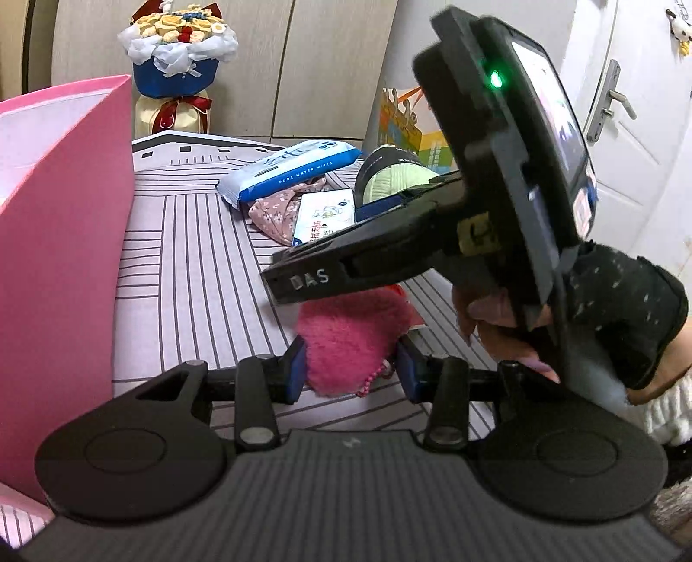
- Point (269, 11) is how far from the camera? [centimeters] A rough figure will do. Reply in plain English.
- Point (269, 11) sits about 68 centimeters away.
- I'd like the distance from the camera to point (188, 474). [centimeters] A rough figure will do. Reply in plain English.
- Depth: 4 centimeters.
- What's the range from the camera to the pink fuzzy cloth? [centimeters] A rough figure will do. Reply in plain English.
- I'd say 14 centimeters.
